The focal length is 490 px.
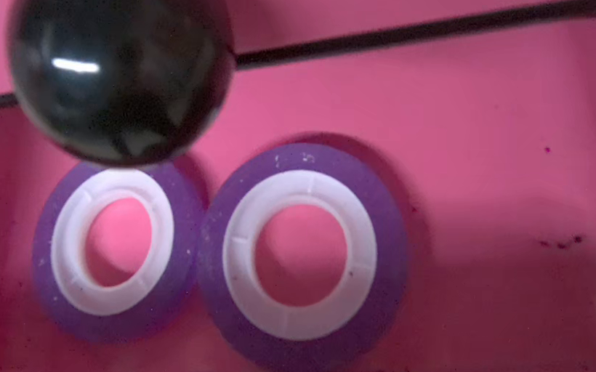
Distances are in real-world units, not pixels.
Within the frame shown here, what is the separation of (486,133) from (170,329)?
9.1 centimetres

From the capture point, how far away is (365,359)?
0.114m

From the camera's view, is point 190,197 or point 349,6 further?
point 190,197

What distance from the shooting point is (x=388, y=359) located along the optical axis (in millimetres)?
115

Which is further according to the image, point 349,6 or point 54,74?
point 349,6

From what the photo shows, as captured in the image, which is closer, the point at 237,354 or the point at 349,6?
the point at 349,6

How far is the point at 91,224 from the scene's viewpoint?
0.424 feet

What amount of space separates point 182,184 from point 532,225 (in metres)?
0.085

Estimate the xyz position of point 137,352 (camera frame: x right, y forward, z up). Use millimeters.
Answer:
(-41, 123, -40)

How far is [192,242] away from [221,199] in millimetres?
13

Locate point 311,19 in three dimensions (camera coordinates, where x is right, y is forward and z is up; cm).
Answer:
(0.2, 8.0, 2.6)

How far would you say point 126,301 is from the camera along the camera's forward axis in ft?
0.393

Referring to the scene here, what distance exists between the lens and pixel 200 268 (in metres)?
0.118

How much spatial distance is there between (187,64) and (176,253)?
0.070m

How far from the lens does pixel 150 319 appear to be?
119 mm

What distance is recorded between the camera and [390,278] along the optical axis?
112 millimetres

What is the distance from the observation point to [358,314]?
0.111 meters
